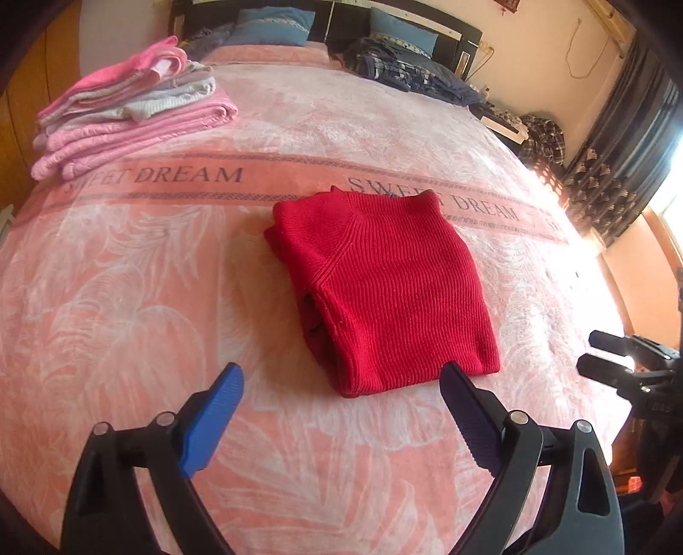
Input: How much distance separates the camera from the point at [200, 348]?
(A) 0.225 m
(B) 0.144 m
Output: A
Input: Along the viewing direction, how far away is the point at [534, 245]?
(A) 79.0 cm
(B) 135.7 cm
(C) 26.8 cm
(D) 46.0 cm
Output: D
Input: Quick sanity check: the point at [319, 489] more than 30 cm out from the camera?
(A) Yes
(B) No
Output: B
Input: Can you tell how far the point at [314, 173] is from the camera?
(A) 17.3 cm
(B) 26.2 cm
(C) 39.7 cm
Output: C
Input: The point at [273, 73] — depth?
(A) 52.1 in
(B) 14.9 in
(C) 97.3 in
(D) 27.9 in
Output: D
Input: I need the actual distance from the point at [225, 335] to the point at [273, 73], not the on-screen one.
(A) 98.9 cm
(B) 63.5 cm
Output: A
